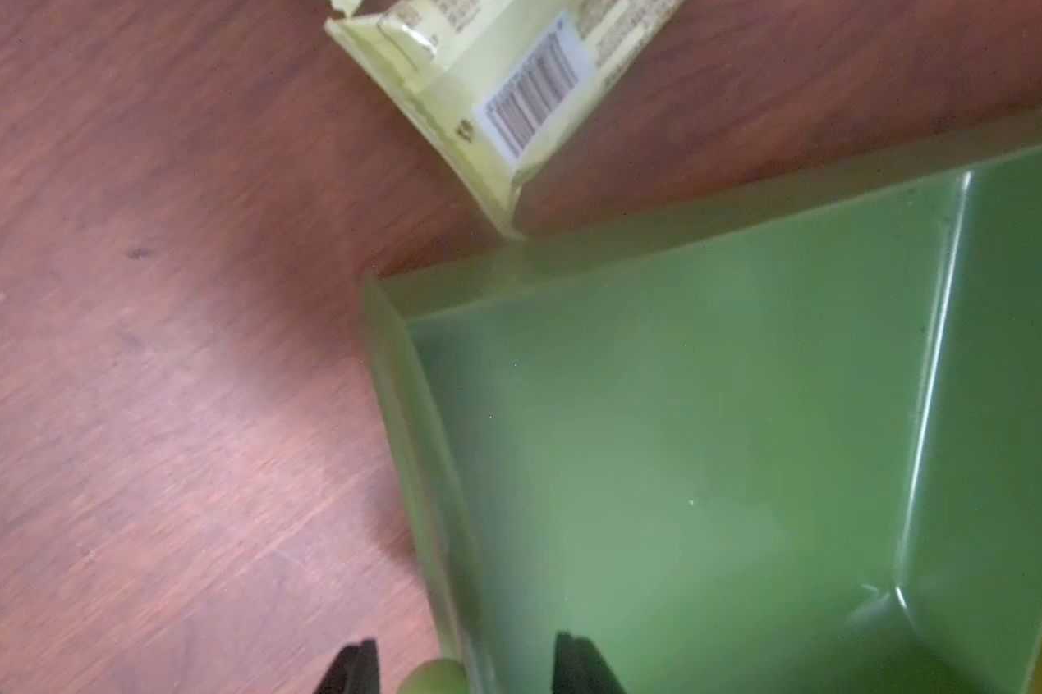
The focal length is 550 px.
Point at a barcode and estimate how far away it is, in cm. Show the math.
Location: (557, 64)
Edge pixels: (492, 140), (581, 42)
Apparent size = √((581 − 492)² + (140 − 42)²) = 132 px
Real size ≈ 2.7 cm
Depth = focal length × real size ÷ apparent size = 550 × 2.7 ÷ 132 = 11.2 cm
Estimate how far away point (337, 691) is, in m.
0.079
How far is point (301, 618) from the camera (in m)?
0.164
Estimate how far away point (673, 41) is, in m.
0.139
